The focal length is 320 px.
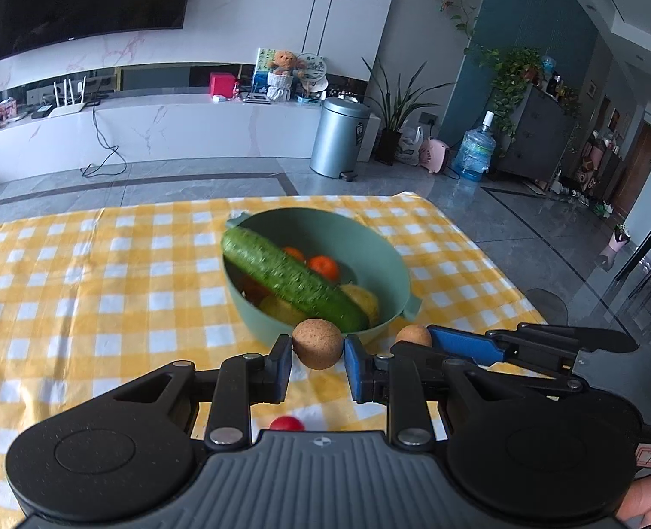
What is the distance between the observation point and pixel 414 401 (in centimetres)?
7.4

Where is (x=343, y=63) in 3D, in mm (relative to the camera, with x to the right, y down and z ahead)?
(115, -1259, 1722)

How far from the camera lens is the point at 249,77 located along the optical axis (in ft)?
5.25

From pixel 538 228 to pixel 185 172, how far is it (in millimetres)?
2360

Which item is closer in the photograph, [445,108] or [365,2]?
[365,2]

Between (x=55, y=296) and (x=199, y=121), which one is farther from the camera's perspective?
(x=199, y=121)

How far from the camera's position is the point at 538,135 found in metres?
2.38

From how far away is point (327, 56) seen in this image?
166.3cm

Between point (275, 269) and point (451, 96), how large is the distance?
252.9 cm

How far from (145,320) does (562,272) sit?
82.07 inches

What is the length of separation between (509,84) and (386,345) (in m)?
2.72

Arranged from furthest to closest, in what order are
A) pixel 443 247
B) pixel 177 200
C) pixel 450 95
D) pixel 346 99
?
pixel 450 95 > pixel 346 99 > pixel 177 200 > pixel 443 247

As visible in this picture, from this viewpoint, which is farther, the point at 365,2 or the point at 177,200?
the point at 365,2

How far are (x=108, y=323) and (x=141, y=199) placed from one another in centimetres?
108.8

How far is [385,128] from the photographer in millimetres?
1976

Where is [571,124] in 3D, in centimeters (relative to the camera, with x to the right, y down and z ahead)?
(267.4, -151.8, 245.5)

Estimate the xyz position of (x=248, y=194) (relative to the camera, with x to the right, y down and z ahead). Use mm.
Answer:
(-339, -309, 1371)

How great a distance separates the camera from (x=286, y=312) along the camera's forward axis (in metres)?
0.29

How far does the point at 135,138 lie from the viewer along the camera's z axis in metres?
1.32

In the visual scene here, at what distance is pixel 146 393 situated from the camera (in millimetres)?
78

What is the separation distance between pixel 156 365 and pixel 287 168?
1.51 metres

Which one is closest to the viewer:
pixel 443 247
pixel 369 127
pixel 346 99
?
pixel 443 247

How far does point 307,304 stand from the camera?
27.0cm
